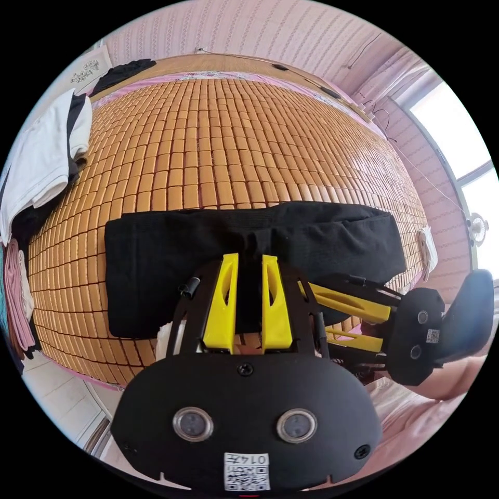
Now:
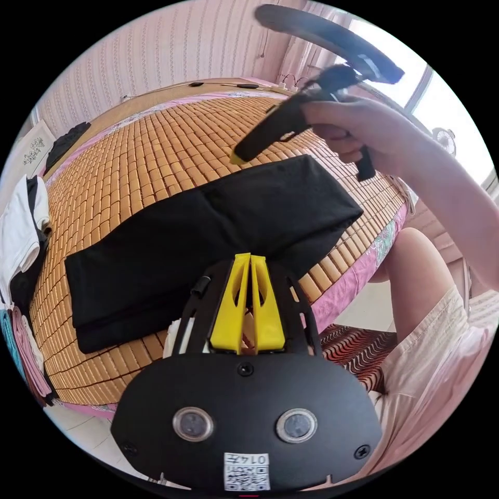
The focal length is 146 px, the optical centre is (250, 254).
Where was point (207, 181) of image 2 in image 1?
[300, 194]
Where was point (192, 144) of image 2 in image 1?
[285, 140]
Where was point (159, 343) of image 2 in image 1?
hidden
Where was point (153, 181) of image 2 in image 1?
[244, 164]
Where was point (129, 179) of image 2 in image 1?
[212, 145]
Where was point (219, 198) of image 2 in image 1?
[312, 222]
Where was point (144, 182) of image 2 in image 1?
[232, 160]
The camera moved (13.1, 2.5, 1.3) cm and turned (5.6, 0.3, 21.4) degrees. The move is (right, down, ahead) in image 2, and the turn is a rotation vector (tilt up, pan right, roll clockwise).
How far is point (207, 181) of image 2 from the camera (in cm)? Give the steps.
Same point in image 1: (300, 194)
Lens distortion: too large to triangulate
Depth by eye ≈ 24.9 cm
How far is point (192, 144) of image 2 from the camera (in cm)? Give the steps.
Same point in image 1: (285, 140)
Lens distortion: too large to triangulate
Depth by eye ≈ 29.7 cm
